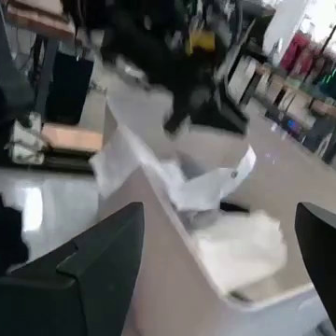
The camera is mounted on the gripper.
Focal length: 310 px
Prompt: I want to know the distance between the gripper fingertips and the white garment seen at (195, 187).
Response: 0.278 m.

